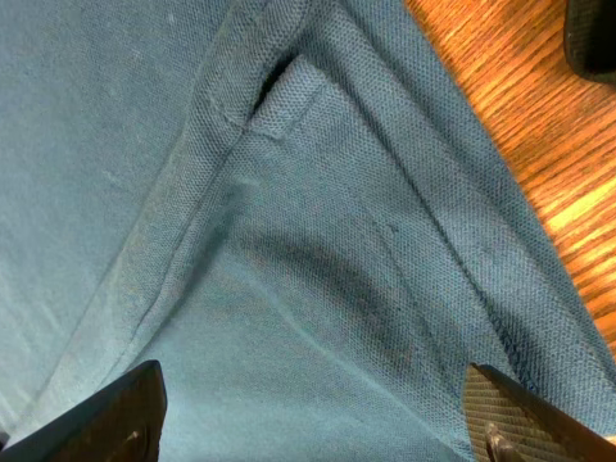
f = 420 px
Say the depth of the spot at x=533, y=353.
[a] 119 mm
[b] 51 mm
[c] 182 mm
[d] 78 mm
[a]
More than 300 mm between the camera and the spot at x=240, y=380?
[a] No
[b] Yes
[a]
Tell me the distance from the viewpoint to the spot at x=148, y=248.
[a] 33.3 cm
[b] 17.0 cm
[b]
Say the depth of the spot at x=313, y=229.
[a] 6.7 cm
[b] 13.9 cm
[b]
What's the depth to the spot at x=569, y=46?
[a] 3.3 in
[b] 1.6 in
[a]
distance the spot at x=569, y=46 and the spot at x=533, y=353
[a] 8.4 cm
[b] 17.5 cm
[a]
